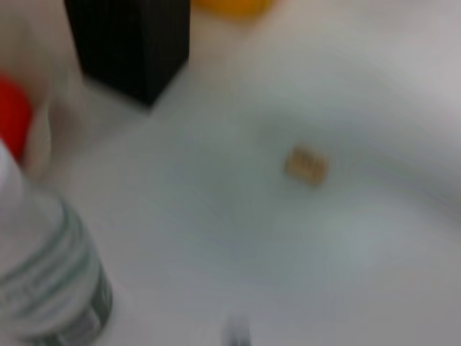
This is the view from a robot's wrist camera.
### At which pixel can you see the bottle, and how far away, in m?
[42, 273], 0.198m

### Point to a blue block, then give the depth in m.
not in view

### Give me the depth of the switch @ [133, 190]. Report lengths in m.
not in the image

